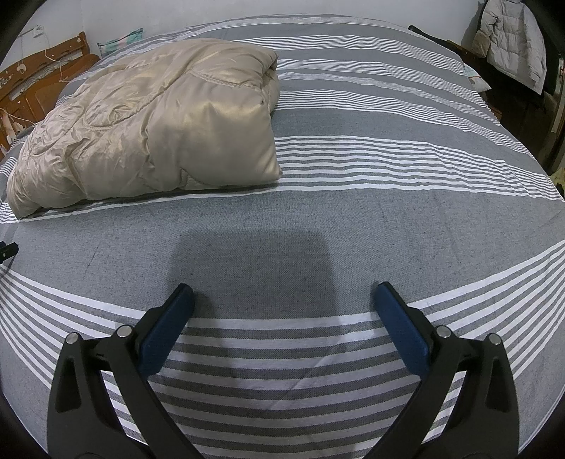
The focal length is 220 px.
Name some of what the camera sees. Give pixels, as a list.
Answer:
- pale puffer coat (511, 42)

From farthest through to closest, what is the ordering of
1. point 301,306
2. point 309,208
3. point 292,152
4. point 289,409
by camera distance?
point 292,152, point 309,208, point 301,306, point 289,409

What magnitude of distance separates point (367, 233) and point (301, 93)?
29.4cm

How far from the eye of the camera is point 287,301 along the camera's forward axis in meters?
0.110

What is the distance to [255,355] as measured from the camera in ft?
0.304

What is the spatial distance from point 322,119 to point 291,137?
0.064 metres

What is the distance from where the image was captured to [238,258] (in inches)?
5.01

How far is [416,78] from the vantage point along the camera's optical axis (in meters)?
0.488

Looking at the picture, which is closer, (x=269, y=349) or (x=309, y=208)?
(x=269, y=349)

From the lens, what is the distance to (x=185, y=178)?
0.140 m

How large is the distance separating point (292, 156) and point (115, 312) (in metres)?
0.188

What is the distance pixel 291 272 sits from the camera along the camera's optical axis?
12.1 cm

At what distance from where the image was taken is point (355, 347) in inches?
3.63

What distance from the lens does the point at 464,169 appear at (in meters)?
0.189

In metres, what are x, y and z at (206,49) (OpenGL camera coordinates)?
(-0.068, 0.162, -0.142)

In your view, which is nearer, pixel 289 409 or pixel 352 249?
pixel 289 409

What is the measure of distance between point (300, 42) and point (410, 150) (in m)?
0.668

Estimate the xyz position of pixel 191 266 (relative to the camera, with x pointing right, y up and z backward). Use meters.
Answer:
(-0.055, -0.024, -0.124)
